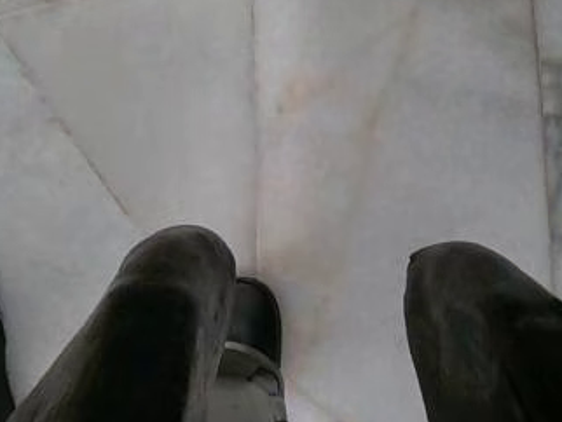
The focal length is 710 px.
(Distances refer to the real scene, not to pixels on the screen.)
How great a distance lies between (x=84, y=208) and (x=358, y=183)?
0.829ft

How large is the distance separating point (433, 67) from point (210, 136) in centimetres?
20.9

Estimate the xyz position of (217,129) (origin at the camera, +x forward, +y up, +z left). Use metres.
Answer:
(0.641, 0.073, 0.058)

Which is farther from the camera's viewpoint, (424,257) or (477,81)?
(477,81)

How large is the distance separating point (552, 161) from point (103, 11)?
424mm

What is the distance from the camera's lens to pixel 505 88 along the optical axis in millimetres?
629

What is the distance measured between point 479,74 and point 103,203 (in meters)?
0.36

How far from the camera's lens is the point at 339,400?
64.1cm

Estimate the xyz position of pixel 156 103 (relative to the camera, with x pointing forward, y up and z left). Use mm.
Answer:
(639, 97, 113)

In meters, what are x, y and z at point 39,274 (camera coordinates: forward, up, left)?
(0.656, -0.060, 0.227)

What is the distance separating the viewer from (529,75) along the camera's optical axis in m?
0.63

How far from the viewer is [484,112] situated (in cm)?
63.0

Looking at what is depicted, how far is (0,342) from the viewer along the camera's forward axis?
653 millimetres

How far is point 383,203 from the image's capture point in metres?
0.64

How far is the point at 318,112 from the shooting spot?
0.64 metres

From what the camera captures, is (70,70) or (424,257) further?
(70,70)

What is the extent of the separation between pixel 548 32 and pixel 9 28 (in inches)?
19.01

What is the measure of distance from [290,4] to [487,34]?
0.18 meters

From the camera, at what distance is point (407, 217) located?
63.5 centimetres

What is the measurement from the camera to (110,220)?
649 millimetres

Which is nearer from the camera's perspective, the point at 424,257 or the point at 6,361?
the point at 424,257
